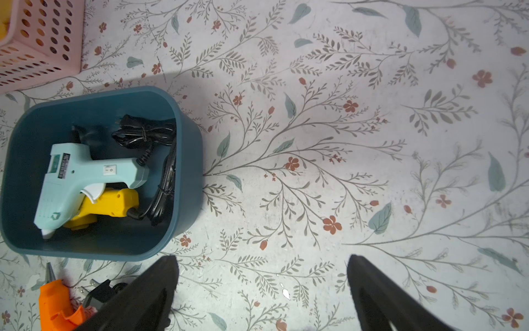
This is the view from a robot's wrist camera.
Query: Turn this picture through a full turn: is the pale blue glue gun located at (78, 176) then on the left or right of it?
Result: left
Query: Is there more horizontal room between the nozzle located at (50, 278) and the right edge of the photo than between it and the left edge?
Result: yes
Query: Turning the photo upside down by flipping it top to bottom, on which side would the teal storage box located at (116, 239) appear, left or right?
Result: left
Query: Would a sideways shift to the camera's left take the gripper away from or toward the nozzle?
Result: toward
